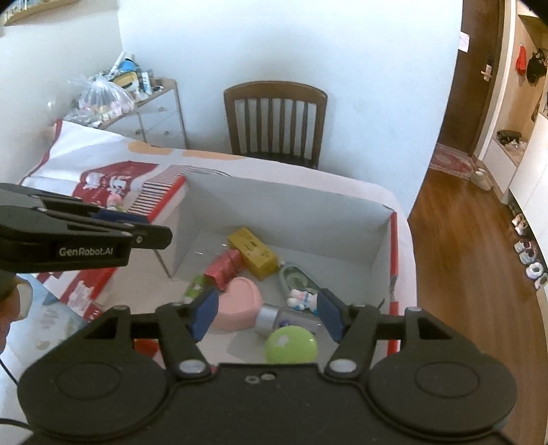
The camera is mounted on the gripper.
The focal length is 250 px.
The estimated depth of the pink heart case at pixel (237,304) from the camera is 11.5 inches.
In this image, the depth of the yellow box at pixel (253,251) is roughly 13.2 inches.
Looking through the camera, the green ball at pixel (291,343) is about 7.8 inches away.
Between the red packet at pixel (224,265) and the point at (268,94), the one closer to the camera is the red packet at pixel (224,265).
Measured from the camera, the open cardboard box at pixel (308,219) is 12.9 inches away.
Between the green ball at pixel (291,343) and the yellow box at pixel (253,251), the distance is 6.2 inches.
